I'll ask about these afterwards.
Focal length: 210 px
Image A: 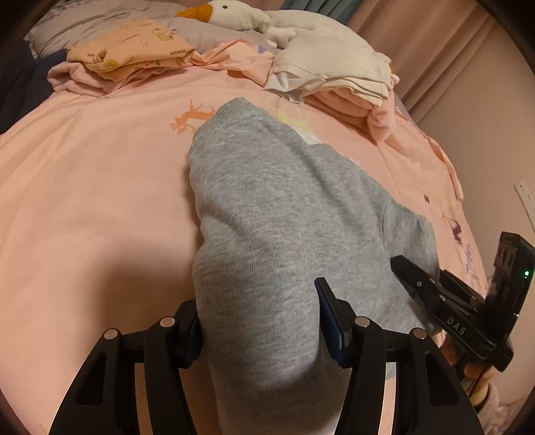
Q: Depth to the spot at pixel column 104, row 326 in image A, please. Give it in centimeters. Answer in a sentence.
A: The camera is 8.2 centimetres from the spot at pixel column 104, row 326 in image A.
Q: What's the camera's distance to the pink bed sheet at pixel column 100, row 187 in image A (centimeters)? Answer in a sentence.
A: The pink bed sheet at pixel column 100, row 187 in image A sits about 12.0 centimetres away.
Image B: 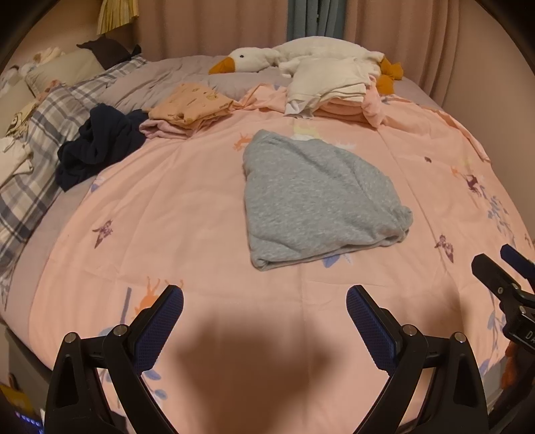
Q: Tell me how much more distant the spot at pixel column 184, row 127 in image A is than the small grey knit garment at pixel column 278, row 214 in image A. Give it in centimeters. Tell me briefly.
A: 8.7 centimetres more distance.
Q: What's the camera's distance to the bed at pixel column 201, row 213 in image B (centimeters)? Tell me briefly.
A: Maybe 29.6 centimetres.
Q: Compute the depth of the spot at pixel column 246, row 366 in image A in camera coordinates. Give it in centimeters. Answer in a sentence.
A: The spot at pixel column 246, row 366 in image A sits about 6.6 centimetres away.
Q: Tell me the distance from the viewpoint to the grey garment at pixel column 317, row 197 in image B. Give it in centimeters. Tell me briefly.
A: Approximately 27.2 centimetres.
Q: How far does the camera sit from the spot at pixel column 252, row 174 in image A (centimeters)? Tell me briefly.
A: Estimated at 11.0 centimetres.
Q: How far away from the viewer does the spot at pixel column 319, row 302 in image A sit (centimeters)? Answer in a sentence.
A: It's roughly 9.2 centimetres from the lens.
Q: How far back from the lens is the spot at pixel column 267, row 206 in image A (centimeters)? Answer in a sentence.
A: The depth is 10.1 centimetres.
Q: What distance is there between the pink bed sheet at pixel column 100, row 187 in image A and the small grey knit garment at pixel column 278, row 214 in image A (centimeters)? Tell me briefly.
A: About 13.8 centimetres apart.
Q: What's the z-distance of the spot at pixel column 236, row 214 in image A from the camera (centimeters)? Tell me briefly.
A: Depth: 9.6 centimetres.
